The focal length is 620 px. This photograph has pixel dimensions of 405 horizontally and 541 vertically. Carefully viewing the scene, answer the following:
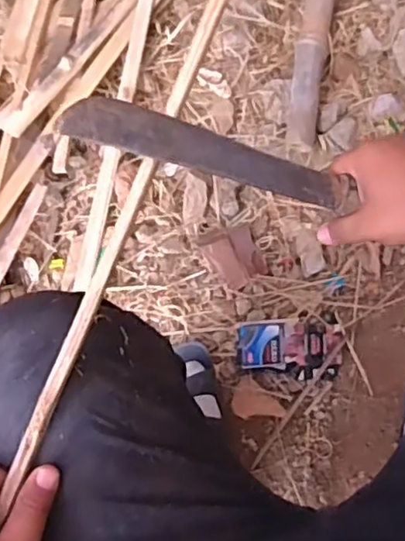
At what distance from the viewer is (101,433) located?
1.457 feet

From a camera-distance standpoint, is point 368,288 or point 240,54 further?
point 240,54

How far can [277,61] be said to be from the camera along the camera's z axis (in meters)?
0.985

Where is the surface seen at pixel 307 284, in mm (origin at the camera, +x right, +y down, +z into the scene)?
(151, 22, 863)

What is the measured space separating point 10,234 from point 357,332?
0.512 metres

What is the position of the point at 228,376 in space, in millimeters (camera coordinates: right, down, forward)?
(38, 152, 866)

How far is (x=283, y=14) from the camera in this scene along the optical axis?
100.6cm

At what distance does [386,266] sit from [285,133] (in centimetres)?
25.4

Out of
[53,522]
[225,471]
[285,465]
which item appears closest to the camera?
[53,522]

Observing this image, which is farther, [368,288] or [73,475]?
[368,288]

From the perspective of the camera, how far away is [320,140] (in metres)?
0.928

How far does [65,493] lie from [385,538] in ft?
0.771

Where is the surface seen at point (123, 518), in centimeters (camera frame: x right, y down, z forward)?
(-5.4, 17.4, 42.7)

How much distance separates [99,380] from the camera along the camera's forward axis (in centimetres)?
45.8

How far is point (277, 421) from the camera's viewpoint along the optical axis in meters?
0.832

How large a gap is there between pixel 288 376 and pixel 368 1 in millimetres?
597

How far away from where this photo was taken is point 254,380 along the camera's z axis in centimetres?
85.4

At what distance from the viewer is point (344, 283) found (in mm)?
861

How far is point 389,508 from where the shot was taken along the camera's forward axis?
44.2 centimetres

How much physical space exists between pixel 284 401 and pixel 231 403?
2.95 inches

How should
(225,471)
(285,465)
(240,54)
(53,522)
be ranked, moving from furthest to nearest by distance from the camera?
(240,54)
(285,465)
(225,471)
(53,522)

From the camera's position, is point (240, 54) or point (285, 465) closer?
point (285, 465)

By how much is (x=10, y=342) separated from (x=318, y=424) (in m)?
0.492
